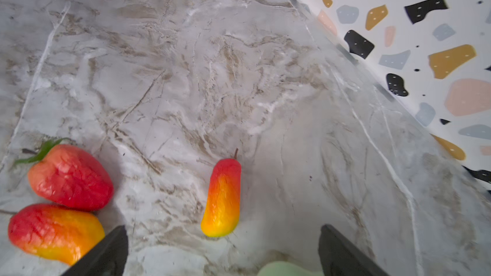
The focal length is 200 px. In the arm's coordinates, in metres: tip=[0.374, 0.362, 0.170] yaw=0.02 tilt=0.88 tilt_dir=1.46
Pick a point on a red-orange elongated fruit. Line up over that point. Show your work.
Red-orange elongated fruit: pixel (221, 214)
Going straight down, the gripper lands at: (202, 222)
Gap right in the image ≈ 0.018 m
Gap up in the image ≈ 0.007 m
Image right, in the arm's axes = (cos(yaw), sin(yaw)) = (cos(0.02), sin(0.02)) = (1.000, 0.020)
Image up, in the arm's axes = (-sin(yaw), cos(yaw)) = (-0.020, 1.000)
Move = gap right · image right + gap up · image up = 0.018 · (1.000, 0.020) + 0.007 · (-0.020, 1.000) = (0.018, 0.007) m
Goal = tip + move = (0.374, 0.362) + (0.018, 0.007) = (0.392, 0.369) m
Distance to move = √(0.018² + 0.007²) = 0.019 m
Already lined up (within 0.02 m)? 0.019 < 0.02, so yes
